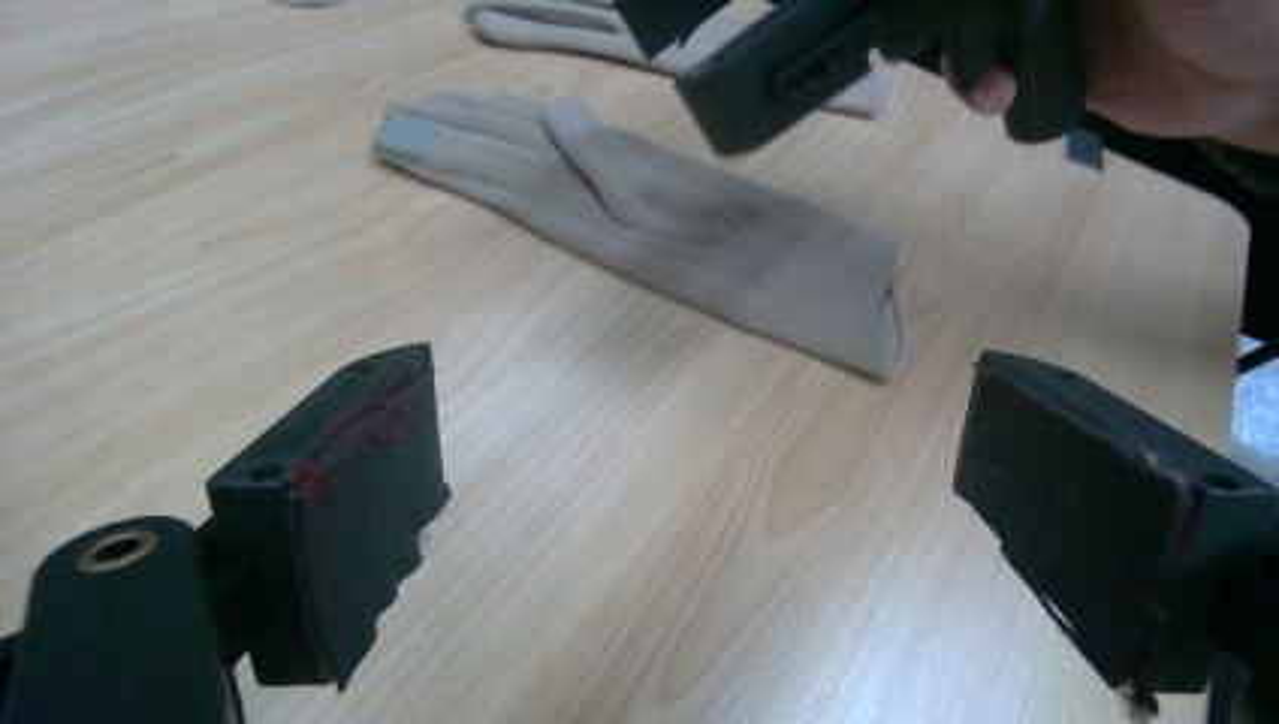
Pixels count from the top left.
Need the beige glove near (725, 245)'s length.
[a] 114.7cm
[b] 251.6cm
[c] 52.3cm
[d] 23.9cm
d
Tell me the distance from the viewpoint to the beige glove near (725, 245).
[a] 27.2cm
[b] 38.2cm
a
